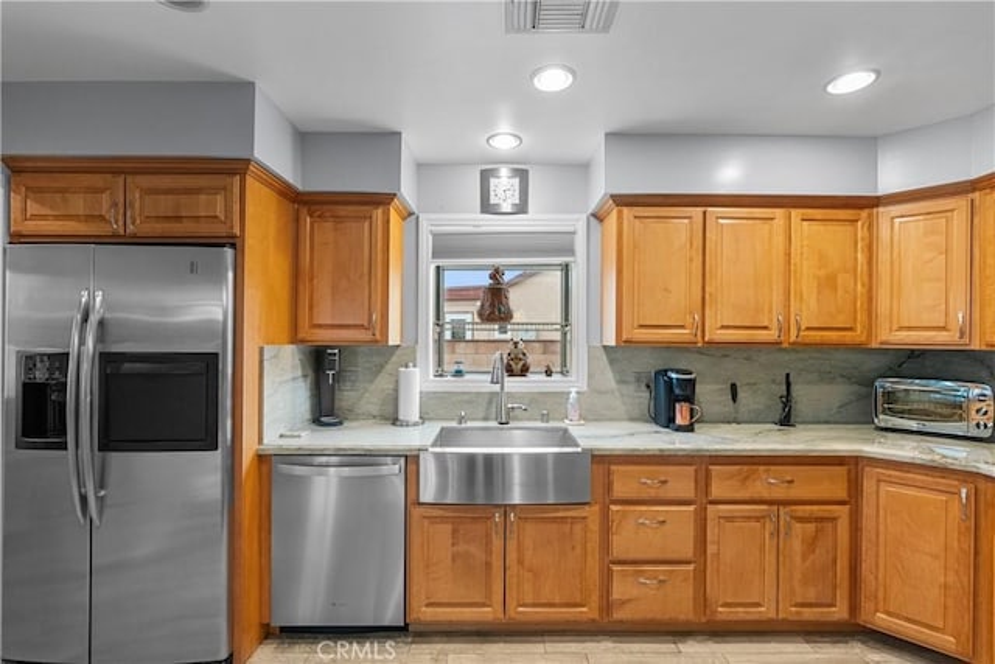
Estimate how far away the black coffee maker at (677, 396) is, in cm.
302.7
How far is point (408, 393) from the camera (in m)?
3.203
